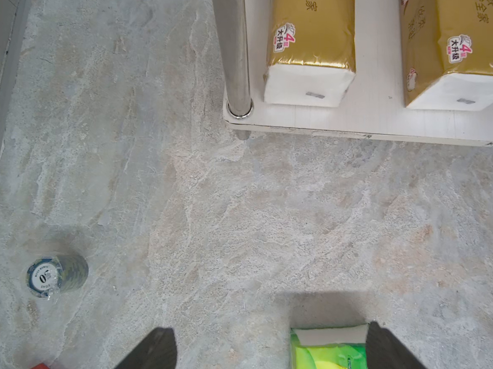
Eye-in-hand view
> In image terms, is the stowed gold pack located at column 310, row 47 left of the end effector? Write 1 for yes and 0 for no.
0
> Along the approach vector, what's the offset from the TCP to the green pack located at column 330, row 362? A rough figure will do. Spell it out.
Four inches
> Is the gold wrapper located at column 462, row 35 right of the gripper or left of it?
Right
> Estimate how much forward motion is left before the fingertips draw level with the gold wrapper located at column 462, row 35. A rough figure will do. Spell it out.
Nine inches
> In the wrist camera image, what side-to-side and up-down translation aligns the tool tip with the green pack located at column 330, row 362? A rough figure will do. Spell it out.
Right by two inches and down by seven inches
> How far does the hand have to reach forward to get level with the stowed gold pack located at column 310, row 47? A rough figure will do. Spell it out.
Eight inches
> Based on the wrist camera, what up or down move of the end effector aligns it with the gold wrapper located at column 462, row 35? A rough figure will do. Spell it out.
Up by three inches
